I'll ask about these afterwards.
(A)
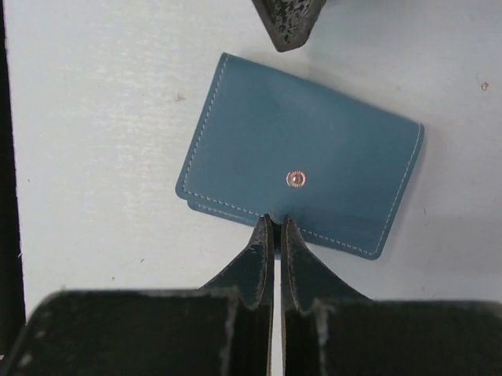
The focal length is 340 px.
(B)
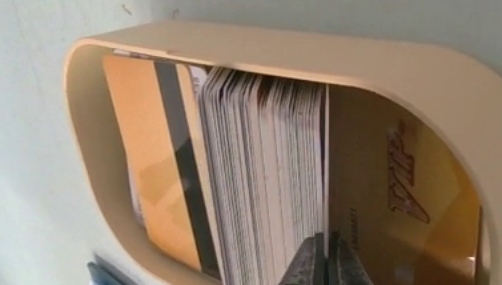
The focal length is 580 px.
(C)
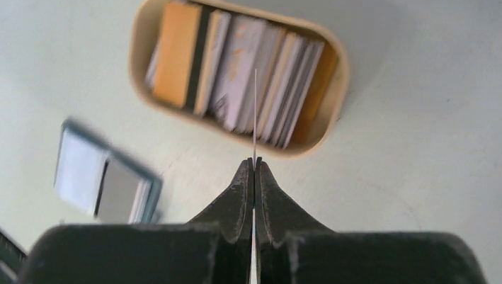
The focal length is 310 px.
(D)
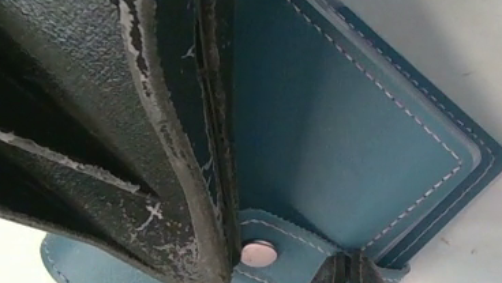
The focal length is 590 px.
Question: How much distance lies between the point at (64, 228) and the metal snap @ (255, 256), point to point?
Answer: 4.4 cm

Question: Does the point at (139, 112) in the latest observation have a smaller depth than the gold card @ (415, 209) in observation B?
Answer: Yes

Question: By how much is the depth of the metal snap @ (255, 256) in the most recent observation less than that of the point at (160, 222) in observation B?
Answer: 9.7 cm

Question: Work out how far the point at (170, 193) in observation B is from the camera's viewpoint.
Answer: 22.7 cm

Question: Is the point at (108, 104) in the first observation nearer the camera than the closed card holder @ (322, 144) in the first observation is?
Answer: No

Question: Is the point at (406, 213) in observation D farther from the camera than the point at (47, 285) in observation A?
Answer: No

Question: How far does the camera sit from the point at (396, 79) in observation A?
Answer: 17.1 cm

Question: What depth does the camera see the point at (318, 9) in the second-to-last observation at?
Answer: 24.2 cm

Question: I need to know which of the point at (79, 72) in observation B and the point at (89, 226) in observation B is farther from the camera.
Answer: The point at (89, 226) in observation B

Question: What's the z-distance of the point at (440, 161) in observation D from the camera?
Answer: 13.0 cm

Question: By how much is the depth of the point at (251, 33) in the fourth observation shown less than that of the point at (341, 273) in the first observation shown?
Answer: 6.2 cm

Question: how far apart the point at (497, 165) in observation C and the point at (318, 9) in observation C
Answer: 17.9 cm

